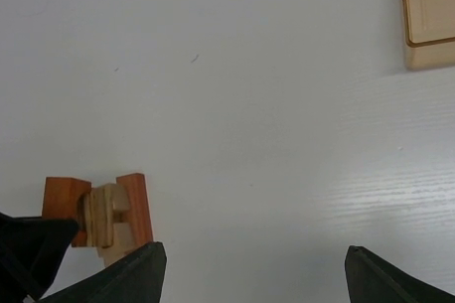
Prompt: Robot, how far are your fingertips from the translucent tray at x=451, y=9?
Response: 13.5 in

